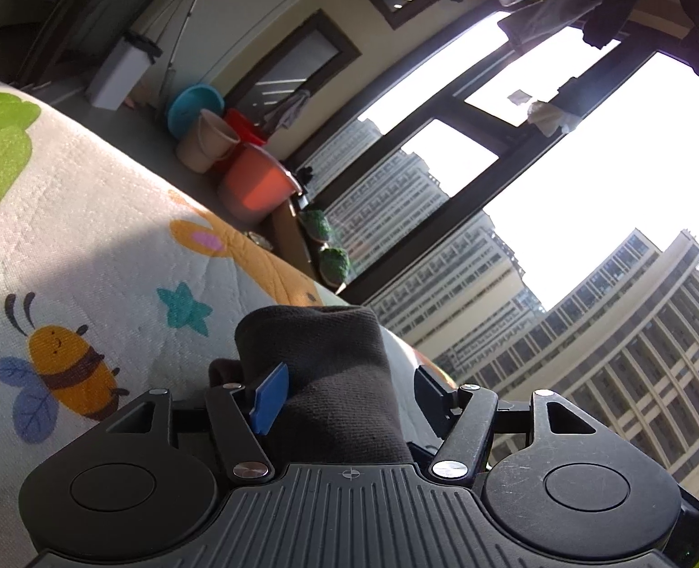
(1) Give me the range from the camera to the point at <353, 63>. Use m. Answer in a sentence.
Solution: Seen from the camera, the point at <353, 63> lies at a depth of 1.906m.
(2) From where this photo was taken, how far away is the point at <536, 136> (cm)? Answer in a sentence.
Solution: Along the camera's viewing axis, the point at <536, 136> is 105.2cm out.
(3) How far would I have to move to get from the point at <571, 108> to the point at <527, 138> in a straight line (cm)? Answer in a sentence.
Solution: The actual distance between the point at <571, 108> and the point at <527, 138> is close to 25.0cm.
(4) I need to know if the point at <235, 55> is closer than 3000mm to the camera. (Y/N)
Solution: Y.
